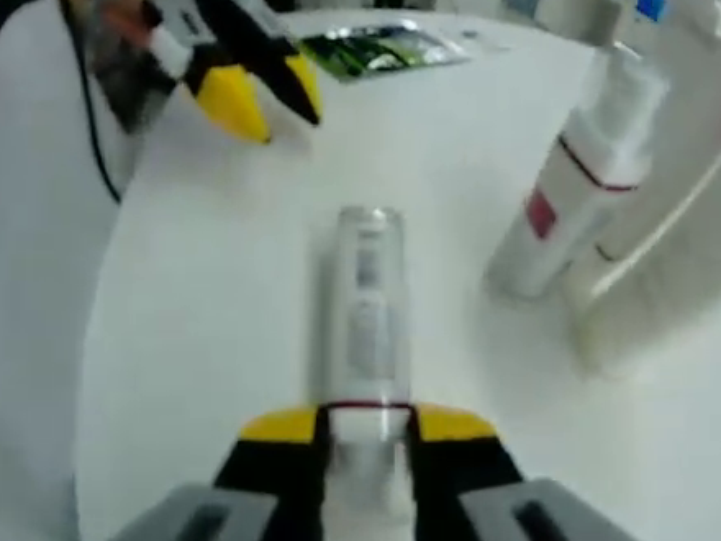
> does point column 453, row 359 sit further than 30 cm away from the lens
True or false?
False
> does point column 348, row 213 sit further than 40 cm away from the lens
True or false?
False
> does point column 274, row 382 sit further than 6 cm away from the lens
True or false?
True
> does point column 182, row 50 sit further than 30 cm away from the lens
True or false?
False
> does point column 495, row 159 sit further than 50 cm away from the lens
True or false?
False
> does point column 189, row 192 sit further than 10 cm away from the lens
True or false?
True
